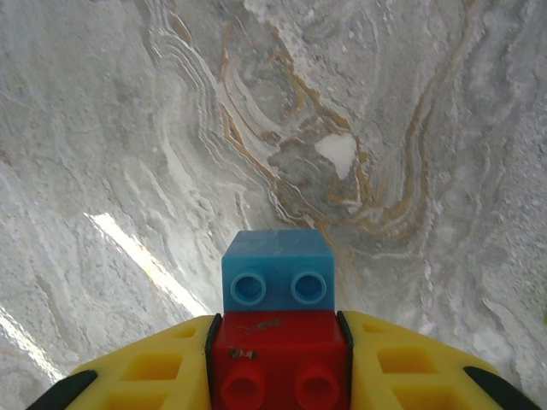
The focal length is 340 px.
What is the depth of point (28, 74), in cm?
15.8
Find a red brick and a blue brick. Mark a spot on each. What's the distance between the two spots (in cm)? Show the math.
Red brick: pixel (277, 359), depth ≈ 7.6 cm
Blue brick: pixel (277, 278), depth ≈ 9.1 cm
Gap across the image ≈ 1.5 cm
Depth gap = 9.1 - 7.6 = 1.5 cm
Total distance = √(gap across the image² + depth gap²) = √(1.5² + 1.5²) = 2.1 cm
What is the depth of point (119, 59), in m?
0.157
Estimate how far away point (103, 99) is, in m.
0.159
